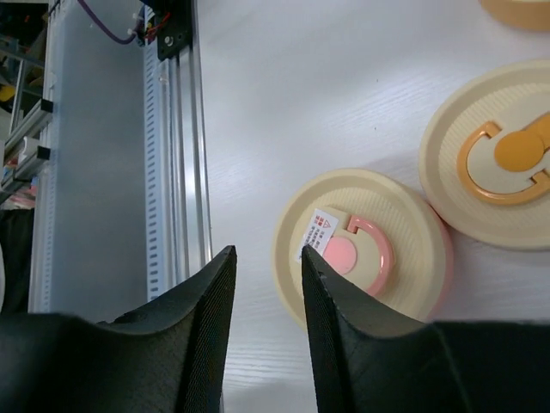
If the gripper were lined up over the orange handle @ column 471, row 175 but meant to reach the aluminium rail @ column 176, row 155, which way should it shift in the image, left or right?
left

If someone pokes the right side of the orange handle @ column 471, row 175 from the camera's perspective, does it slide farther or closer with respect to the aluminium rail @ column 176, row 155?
closer

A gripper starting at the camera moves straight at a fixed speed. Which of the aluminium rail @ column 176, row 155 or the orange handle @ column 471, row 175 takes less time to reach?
the orange handle

